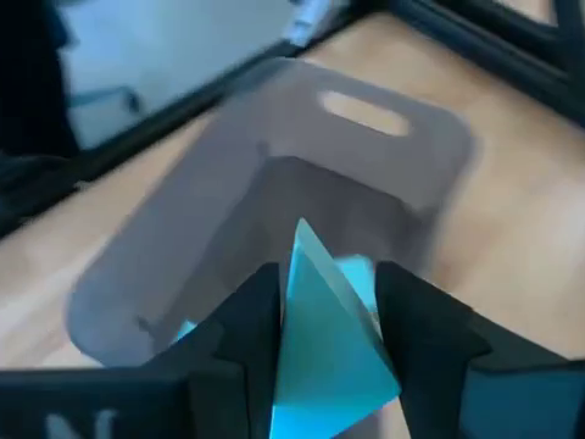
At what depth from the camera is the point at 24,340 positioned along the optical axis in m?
0.233

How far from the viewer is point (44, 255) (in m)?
0.262

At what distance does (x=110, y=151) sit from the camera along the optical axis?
11.74 inches

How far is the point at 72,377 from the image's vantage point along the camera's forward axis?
0.111 ft

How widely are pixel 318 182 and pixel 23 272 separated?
20.9 centimetres

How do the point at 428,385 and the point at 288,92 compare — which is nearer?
the point at 428,385

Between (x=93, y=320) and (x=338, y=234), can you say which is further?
(x=338, y=234)

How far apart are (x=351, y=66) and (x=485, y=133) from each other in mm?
132

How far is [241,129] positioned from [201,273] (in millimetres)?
127

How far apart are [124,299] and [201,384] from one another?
0.229 metres

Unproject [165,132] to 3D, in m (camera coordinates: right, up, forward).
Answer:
(-0.103, 0.070, 0.316)

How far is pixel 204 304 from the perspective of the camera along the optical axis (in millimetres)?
247

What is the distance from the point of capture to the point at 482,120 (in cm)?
33.1

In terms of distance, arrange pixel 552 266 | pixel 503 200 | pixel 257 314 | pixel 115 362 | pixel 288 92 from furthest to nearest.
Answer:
pixel 288 92, pixel 503 200, pixel 552 266, pixel 115 362, pixel 257 314

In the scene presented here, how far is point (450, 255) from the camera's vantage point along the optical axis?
26.8 centimetres

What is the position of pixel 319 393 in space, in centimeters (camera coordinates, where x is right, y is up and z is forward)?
(0.6, -3.9, 8.8)

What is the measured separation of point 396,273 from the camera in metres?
0.098
